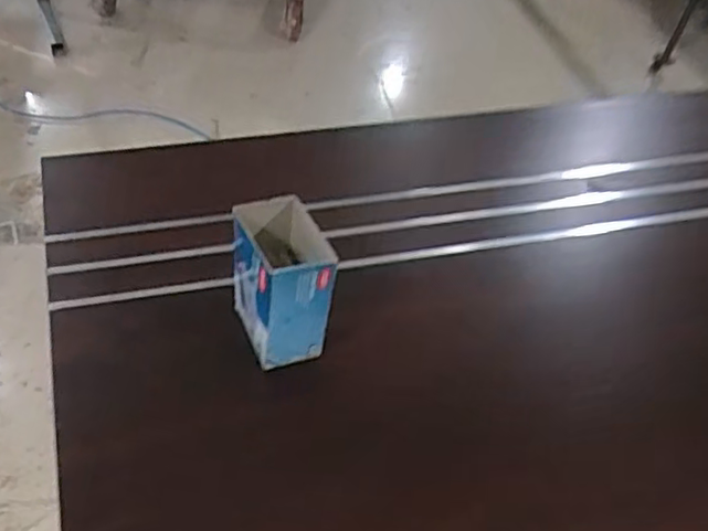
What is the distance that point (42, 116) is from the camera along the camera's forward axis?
246.9cm

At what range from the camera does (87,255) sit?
0.685 metres

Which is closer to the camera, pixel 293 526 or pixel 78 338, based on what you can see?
pixel 293 526

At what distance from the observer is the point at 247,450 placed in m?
0.549

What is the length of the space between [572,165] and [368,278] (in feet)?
1.274

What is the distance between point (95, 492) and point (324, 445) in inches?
7.56

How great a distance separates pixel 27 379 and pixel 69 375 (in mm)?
1135

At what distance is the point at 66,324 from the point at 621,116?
77.4cm

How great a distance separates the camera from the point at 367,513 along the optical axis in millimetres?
523

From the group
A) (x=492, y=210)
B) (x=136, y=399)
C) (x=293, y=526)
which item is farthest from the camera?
(x=492, y=210)

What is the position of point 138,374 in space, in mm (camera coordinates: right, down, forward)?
(-200, 101, 597)

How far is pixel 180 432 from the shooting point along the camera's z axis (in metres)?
0.550

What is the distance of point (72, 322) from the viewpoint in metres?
0.628

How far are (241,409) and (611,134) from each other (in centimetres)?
66.0

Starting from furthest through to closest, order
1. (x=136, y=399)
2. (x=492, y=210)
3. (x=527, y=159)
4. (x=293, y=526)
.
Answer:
(x=527, y=159), (x=492, y=210), (x=136, y=399), (x=293, y=526)

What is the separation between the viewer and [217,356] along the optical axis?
625mm

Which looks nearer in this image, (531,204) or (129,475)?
(129,475)

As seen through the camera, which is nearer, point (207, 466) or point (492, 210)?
point (207, 466)

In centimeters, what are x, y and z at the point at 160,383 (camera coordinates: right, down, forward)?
(-17.8, 10.9, 59.3)

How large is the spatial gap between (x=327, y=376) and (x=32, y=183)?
1820mm

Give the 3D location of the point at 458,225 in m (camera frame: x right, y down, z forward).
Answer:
(0.115, -0.041, 0.804)

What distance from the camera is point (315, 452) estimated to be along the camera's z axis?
559 millimetres

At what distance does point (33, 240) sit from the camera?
198.7 centimetres
